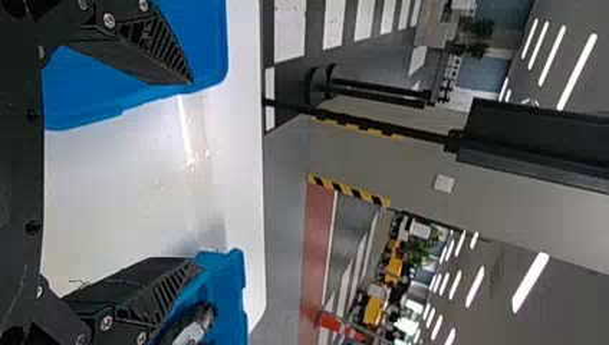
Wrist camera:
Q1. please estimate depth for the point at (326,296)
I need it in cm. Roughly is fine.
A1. Estimated at 506cm.

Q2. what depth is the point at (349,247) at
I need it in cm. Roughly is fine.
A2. 553cm, roughly.

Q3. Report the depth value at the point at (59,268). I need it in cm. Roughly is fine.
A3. I'd say 36cm.

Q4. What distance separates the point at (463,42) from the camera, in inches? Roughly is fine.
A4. 436in, roughly.

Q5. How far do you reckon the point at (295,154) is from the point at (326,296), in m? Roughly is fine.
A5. My estimate is 3.33m.

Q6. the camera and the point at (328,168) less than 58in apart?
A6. nope

